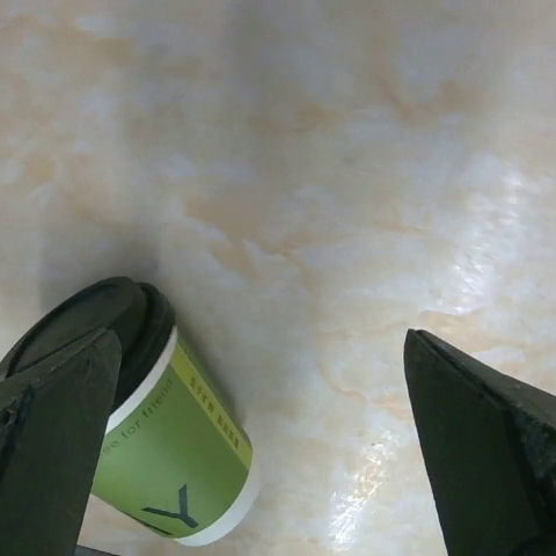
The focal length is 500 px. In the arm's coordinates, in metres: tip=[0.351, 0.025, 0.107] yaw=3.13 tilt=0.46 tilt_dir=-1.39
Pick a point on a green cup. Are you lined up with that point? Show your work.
Green cup: pixel (177, 472)
Going straight down, the gripper lands at: (277, 241)
Gap right in the picture ≈ -0.042 m
Gap up in the picture ≈ -0.098 m
Picture right, in the arm's axes = (cos(yaw), sin(yaw)) = (cos(3.13), sin(3.13)) = (-1.000, 0.012)
Picture up, in the arm's axes = (-sin(yaw), cos(yaw)) = (-0.012, -1.000)
Move = gap right × picture right + gap up × picture up = -0.042 × (-1.000, 0.012) + (-0.098) × (-0.012, -1.000) = (0.043, 0.097) m
Goal = tip + move = (0.351, 0.025) + (0.043, 0.097) = (0.394, 0.122) m
Distance to move = √(0.043² + 0.097²) = 0.106 m
Lined up (within 0.02 m)? 0.106 ≥ 0.02, so no
